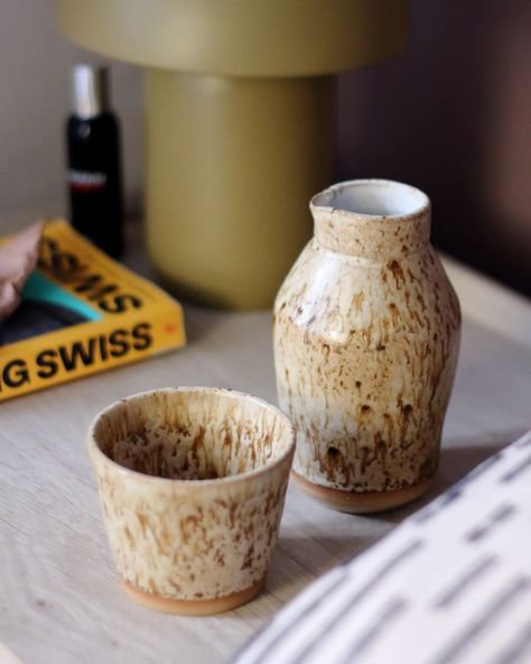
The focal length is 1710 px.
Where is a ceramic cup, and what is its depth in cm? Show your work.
Location: (192, 495)
Opposite edges: (185, 387), (196, 614)
Apparent span = √((196 - 185)² + (614 - 387)²) = 227 px
True span ≈ 10.2 cm
Depth = focal length · true span / apparent span = 1710 · 10.2 / 227 = 76.8 cm
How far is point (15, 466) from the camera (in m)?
0.888
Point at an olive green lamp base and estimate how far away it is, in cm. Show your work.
Location: (232, 180)
Opposite edges: (210, 303), (252, 79)
Apparent span = √((252 - 210)² + (303 - 79)²) = 228 px
True span ≈ 13.6 cm
Depth = focal length · true span / apparent span = 1710 · 13.6 / 228 = 102.0 cm
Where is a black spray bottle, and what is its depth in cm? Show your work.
Location: (94, 162)
Opposite edges: (85, 65), (103, 249)
Apparent span = √((103 - 85)² + (249 - 65)²) = 185 px
True span ≈ 11.9 cm
Depth = focal length · true span / apparent span = 1710 · 11.9 / 185 = 110.0 cm
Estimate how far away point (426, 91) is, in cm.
116.1
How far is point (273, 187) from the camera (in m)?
1.014
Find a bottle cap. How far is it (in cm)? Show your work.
Location: (90, 90)
Opposite edges: (89, 117), (90, 66)
Apparent span = √((90 - 89)² + (117 - 66)²) = 51 px
True span ≈ 3.2 cm
Depth = focal length · true span / apparent span = 1710 · 3.2 / 51 = 107.3 cm
